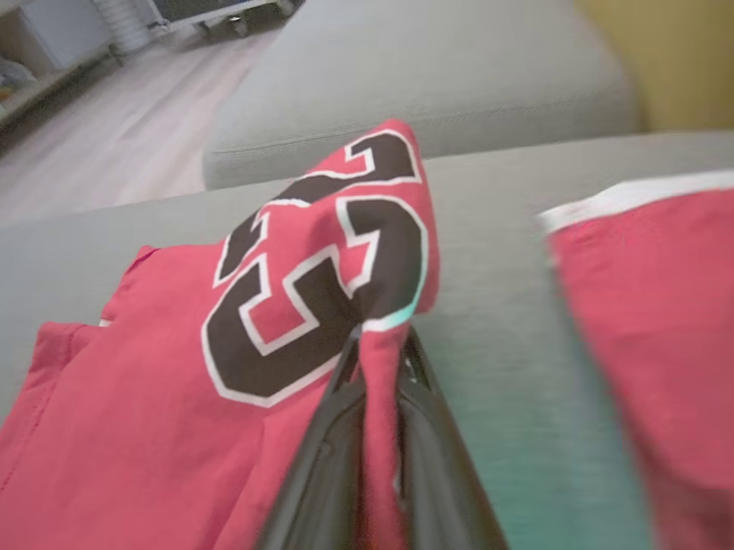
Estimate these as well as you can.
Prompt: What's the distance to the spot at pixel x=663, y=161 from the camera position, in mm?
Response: 252

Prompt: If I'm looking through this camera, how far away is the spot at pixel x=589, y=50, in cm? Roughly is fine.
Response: 44

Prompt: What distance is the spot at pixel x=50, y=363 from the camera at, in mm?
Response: 177

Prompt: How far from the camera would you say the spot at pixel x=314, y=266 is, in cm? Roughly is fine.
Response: 10

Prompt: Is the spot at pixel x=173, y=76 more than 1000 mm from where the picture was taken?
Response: Yep

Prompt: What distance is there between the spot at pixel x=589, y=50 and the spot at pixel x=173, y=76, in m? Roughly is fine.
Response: 2.18

